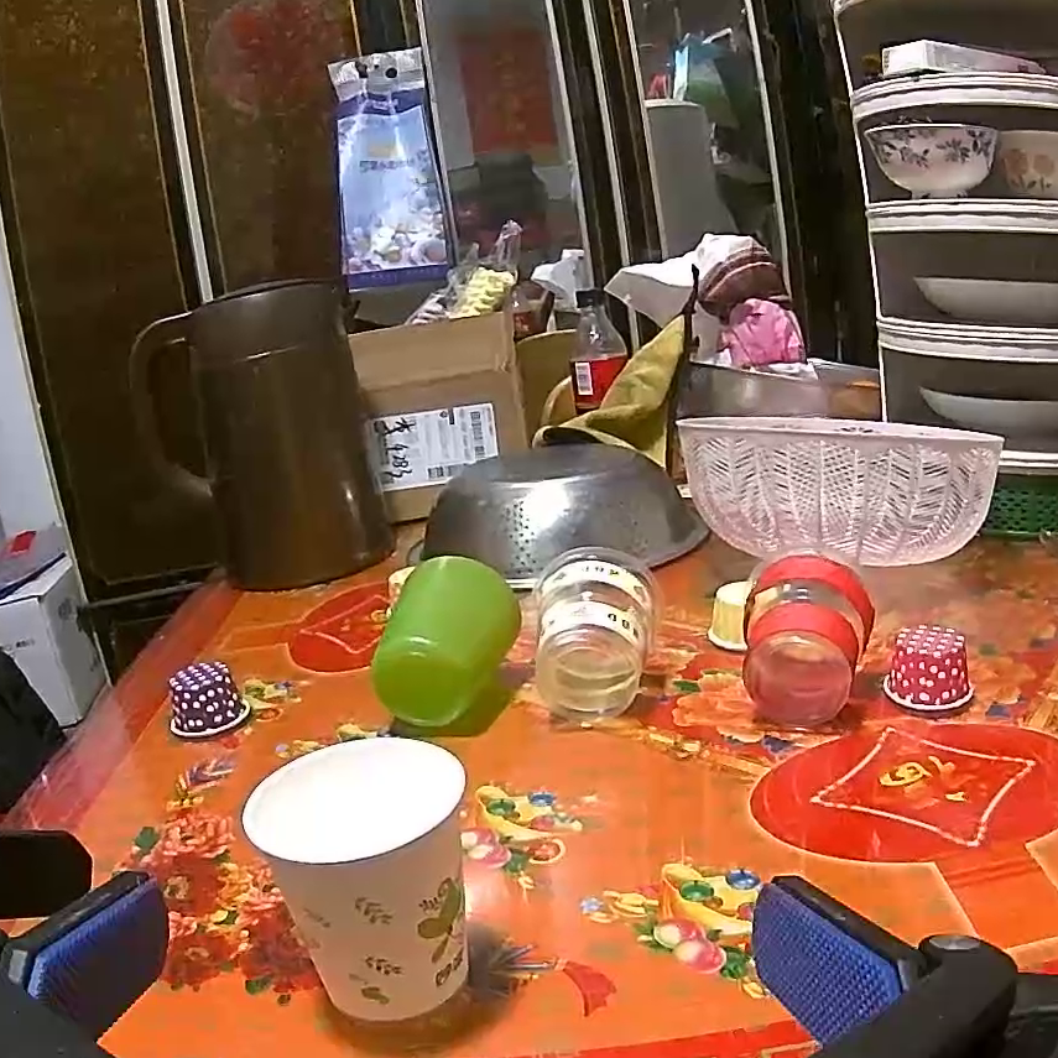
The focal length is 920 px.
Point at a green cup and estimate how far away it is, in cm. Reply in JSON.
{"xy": [457, 615], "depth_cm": 48.7}
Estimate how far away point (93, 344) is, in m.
1.286
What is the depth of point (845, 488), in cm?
52.1
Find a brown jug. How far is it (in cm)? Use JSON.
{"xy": [291, 481], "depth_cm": 75.2}
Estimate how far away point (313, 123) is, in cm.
117.2
